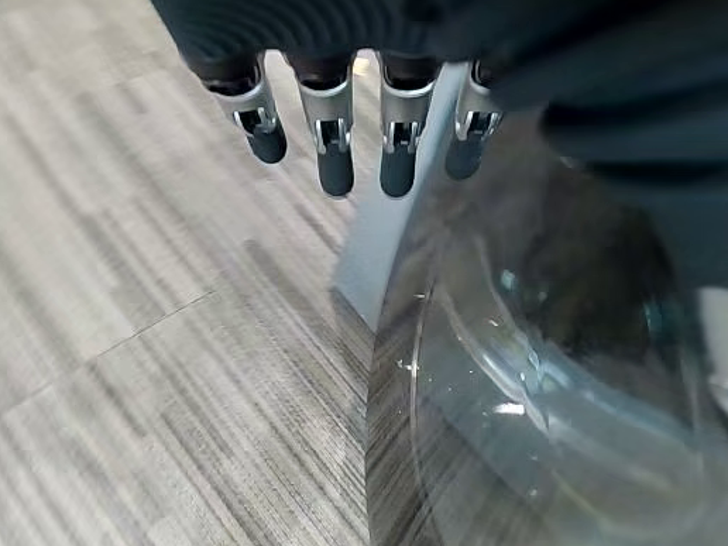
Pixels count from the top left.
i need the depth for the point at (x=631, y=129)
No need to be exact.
9 centimetres or so.
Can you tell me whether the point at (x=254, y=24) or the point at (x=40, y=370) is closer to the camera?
the point at (x=254, y=24)
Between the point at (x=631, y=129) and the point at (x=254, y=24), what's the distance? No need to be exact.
I'd say 7 centimetres.
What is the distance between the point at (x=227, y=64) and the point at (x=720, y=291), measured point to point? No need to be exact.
I get 15 centimetres.
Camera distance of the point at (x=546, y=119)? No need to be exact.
10 centimetres from the camera.
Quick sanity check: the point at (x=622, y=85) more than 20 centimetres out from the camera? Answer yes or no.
No.
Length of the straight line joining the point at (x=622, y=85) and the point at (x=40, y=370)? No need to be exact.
I get 71 centimetres.
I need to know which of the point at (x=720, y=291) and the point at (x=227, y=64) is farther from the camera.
Looks like the point at (x=720, y=291).
